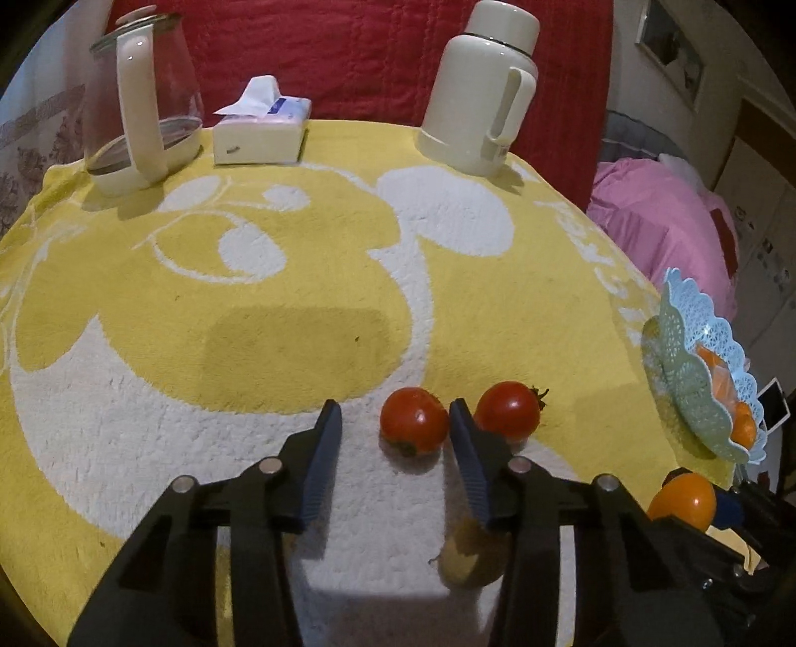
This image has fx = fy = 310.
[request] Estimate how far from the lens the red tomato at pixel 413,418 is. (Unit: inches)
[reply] 4.4 inches from the camera.
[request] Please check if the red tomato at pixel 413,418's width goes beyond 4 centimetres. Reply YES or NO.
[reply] NO
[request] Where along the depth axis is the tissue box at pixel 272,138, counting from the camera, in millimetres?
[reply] 243 millimetres from the camera.
